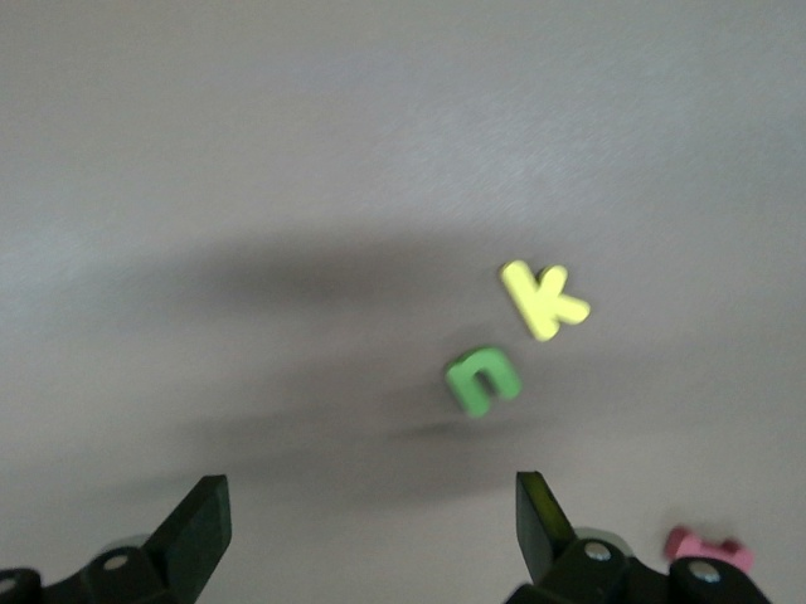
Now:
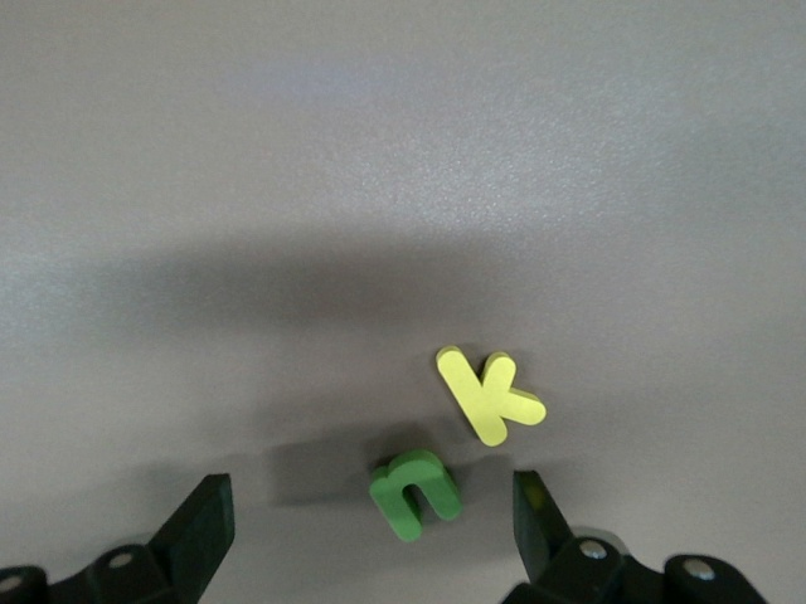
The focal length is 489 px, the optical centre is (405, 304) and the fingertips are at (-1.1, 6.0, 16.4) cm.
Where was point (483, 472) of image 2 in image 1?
[536, 362]
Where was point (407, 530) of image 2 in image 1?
[477, 406]
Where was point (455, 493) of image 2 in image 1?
[515, 376]
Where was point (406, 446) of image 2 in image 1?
[476, 341]
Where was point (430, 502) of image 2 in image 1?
[496, 382]
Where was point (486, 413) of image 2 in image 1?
[541, 313]
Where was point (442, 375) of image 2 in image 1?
[506, 284]
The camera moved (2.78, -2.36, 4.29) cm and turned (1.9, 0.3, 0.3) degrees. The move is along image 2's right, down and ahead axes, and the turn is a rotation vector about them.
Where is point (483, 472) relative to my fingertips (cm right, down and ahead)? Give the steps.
Same point in image 1: (536, 362)
Lens distortion: small
Corrected for the turn = (536, 362) rotated by (-1.9, -0.3, -0.3) degrees = (534, 378)
Parallax in y = 378 - 472 = -94 px
Pixels from centre = 378 - 304 = 74 px
Depth = (focal length · move down - pixels from centre · move ahead) / parallax = (489 · (-2.36) - 74 · 4.29) / (-94) = (-1154.04 - 317.46) / (-94) = -1471.5 / (-94) = 15.7 cm
Right of the camera = (x - centre x) · depth / focal length = (483 - 405) · 15.7 / 489 = 2.5 cm
Down from the camera = (y - centre y) · depth / focal length = (472 - 304) · 15.7 / 489 = 5.4 cm
From the fingertips = (right, down, depth) - fingertips = (2.5, 5.4, 15.7) - (-1.1, 6.0, 16.4) = (3.6, -0.6, -0.7) cm
Would closing now pinch that exact spot? maybe
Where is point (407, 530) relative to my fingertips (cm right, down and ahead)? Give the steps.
Same point in image 1: (477, 406)
Lens distortion: small
Corrected for the turn = (477, 406) rotated by (-1.9, -0.3, -0.3) degrees = (475, 423)
Parallax in y = 423 - 530 = -107 px
Pixels from centre = 423 - 304 = 119 px
Depth = (focal length · move down - pixels from centre · move ahead) / parallax = (489 · (-2.36) - 119 · 4.29) / (-107) = (-1154.04 - 510.51) / (-107) = -1664.55 / (-107) = 15.6 cm
Right of the camera = (x - centre x) · depth / focal length = (407 - 405) · 15.6 / 489 = 0.1 cm
Down from the camera = (y - centre y) · depth / focal length = (530 - 304) · 15.6 / 489 = 7.2 cm
From the fingertips = (right, down, depth) - fingertips = (0.1, 7.2, 15.6) - (-1.1, 6.0, 16.4) = (1.2, 1.2, -0.8) cm
Would closing now pinch that exact spot? maybe
